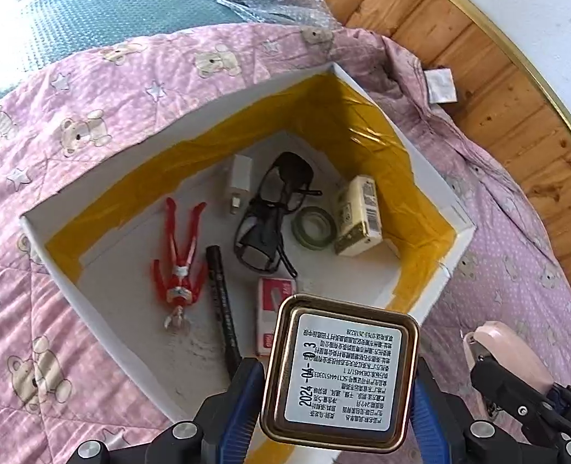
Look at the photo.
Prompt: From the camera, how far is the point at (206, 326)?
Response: Approx. 27.9 centimetres.

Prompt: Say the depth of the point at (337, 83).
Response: Approx. 31.8 centimetres.

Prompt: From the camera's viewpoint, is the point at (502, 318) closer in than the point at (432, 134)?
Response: Yes.

